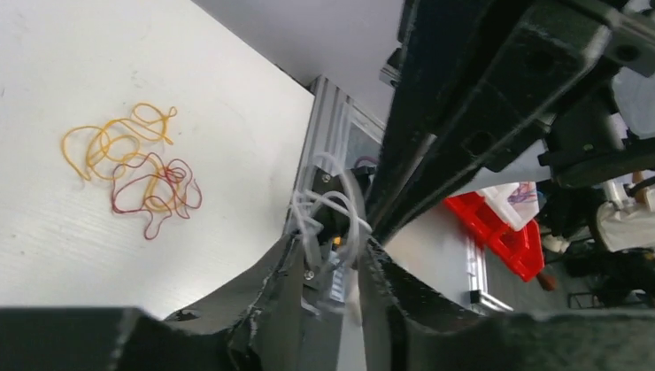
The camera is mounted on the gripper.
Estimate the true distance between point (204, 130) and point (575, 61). Approx. 47.6cm.
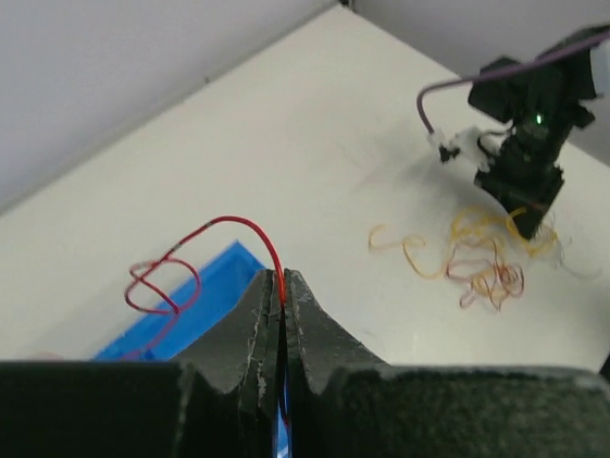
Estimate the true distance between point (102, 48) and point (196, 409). Approx. 69.3cm.
